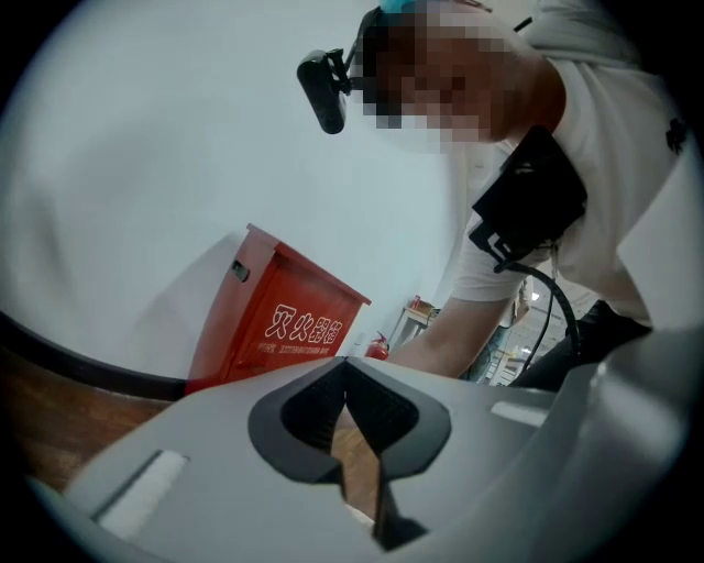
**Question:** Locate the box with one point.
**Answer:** <268, 320>

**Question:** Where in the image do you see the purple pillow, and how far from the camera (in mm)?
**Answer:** No purple pillow in view, so I can't say.

